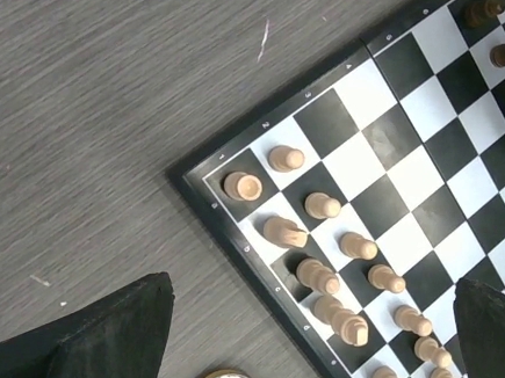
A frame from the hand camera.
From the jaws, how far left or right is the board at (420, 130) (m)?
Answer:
right by 0.07 m
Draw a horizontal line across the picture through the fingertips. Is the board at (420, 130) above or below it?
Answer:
above
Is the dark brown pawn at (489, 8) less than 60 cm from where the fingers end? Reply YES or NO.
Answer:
YES
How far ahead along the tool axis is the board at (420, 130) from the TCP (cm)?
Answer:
around 17 cm
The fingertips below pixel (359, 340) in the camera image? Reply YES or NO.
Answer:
NO
